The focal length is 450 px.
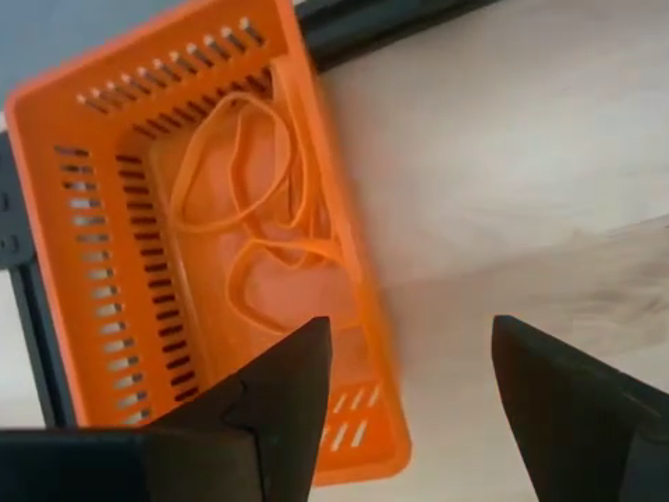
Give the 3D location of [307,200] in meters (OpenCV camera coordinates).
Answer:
(-0.010, -0.019, 0.170)

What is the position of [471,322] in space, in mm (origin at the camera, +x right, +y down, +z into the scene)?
(54, 28, 172)

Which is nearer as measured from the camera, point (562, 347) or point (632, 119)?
point (562, 347)

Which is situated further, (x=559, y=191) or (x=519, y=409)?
(x=559, y=191)

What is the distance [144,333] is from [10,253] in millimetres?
82

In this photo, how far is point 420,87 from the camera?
178 millimetres

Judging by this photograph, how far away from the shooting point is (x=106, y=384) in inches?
6.75

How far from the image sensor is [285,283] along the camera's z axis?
0.647 feet

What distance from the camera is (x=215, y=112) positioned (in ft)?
0.636

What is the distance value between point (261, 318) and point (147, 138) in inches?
3.71

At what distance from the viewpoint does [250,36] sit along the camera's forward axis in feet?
0.517

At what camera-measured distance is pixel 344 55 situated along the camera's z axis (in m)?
0.181

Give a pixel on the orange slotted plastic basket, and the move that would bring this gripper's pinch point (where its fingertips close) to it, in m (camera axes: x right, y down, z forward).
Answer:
[193, 225], offset (-0.083, -0.032, 0.102)

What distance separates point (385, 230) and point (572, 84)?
89 mm

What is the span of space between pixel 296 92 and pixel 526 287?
0.354ft

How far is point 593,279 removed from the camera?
0.157 metres

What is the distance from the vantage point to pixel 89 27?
234mm

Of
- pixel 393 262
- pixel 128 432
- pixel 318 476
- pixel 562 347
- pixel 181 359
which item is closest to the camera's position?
pixel 128 432
